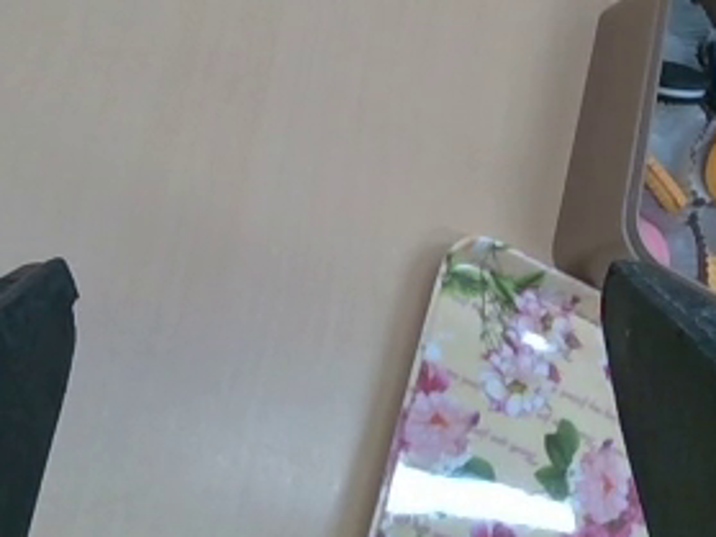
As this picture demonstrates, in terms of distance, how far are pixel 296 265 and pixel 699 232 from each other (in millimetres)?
218

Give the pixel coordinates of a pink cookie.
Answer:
[658, 237]

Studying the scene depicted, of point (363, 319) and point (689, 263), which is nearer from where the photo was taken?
point (363, 319)

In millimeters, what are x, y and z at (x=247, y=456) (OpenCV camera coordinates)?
(-43, 72, 398)

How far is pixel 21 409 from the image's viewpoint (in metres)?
0.132

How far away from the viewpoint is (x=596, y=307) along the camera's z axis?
482mm

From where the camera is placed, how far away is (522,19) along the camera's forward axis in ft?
1.695

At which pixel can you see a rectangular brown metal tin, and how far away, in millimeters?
(614,129), 484 millimeters

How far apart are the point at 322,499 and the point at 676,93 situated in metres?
0.280

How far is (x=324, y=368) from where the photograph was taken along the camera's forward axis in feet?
1.383

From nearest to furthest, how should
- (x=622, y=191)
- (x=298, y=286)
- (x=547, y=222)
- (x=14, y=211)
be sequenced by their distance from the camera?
(x=14, y=211) → (x=298, y=286) → (x=622, y=191) → (x=547, y=222)

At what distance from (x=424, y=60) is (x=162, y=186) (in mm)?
150

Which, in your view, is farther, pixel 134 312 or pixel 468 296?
pixel 468 296

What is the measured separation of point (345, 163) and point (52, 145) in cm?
12.7

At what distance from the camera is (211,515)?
38.7 centimetres

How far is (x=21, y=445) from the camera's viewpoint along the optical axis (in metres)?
0.133

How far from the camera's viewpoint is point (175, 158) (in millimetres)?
412

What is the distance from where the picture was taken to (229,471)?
1.292ft

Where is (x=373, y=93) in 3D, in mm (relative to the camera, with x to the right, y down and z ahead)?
(7, -82, 464)
